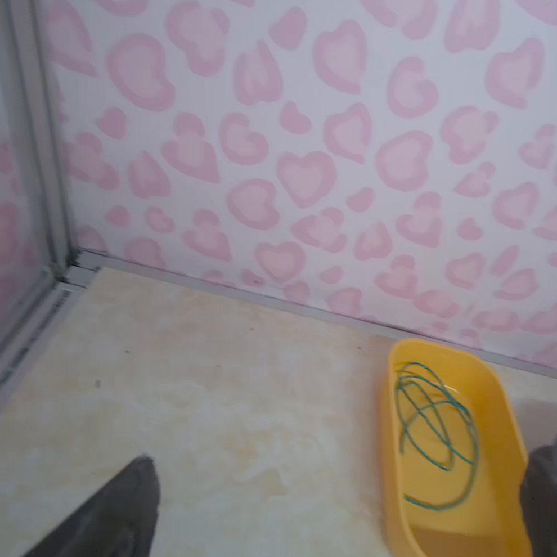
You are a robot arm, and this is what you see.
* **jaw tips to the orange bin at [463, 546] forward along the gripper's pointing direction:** 6.7 inches
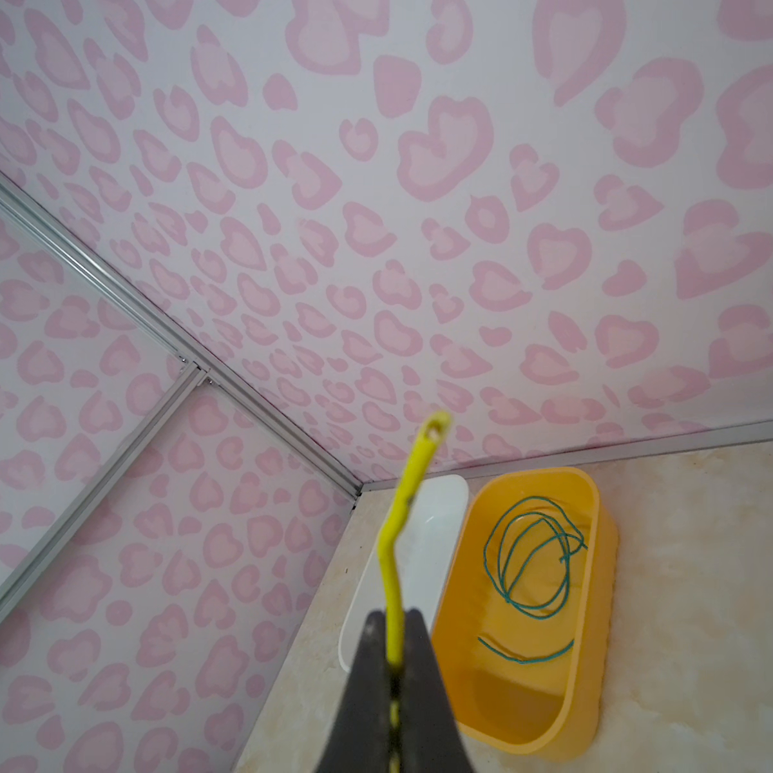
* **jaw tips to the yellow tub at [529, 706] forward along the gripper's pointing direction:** 6.7 inches
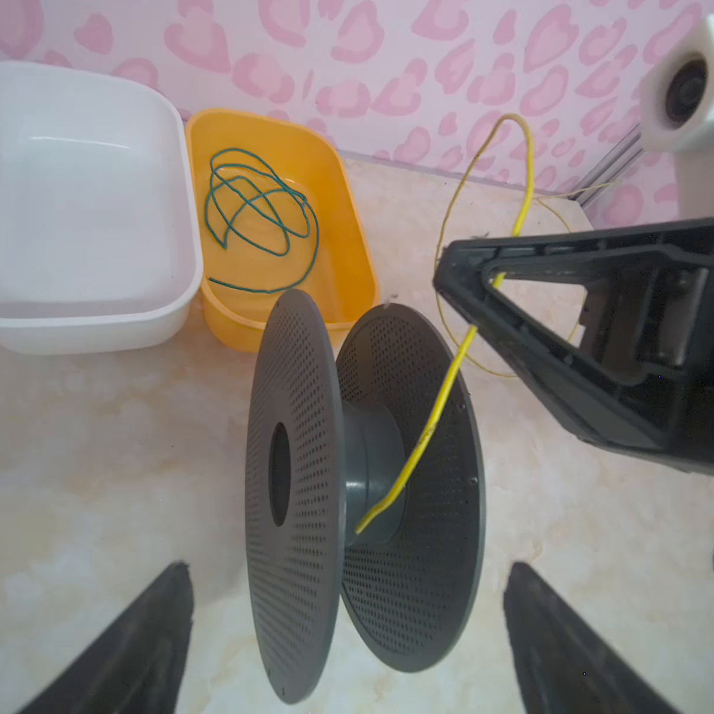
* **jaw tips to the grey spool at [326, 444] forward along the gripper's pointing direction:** 2.7 inches
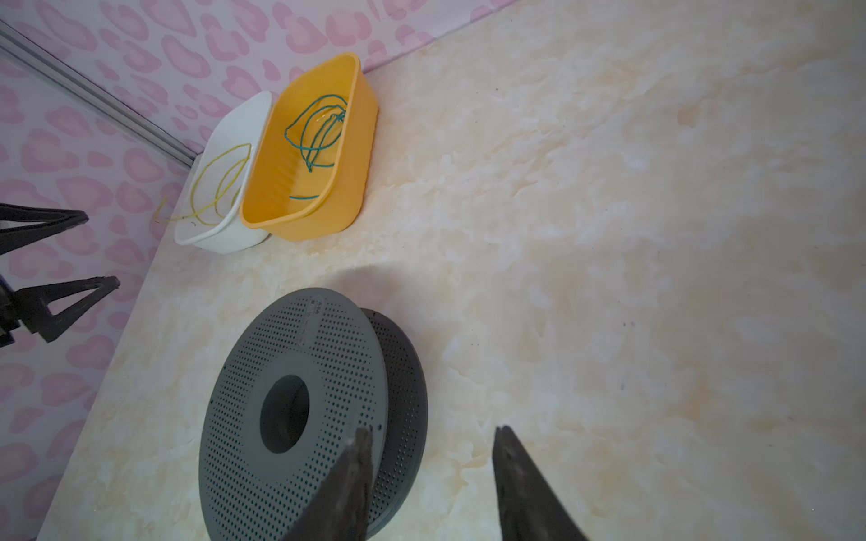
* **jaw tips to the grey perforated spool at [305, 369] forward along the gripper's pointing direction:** 5.1 inches
